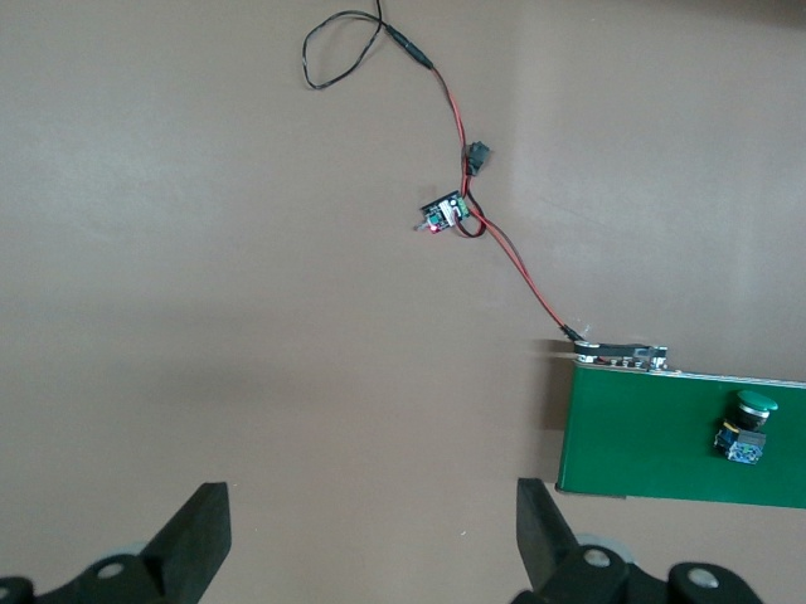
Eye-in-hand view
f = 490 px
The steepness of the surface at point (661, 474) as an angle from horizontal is 2°.
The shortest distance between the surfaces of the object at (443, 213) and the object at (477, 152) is 2.6 cm.
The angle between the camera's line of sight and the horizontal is 84°.
